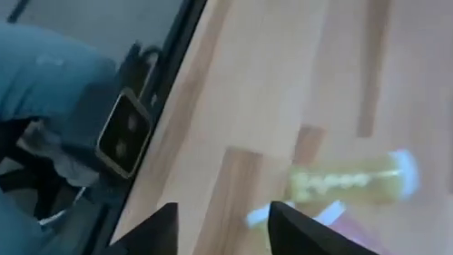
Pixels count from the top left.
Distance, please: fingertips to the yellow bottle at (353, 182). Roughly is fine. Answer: 11cm.
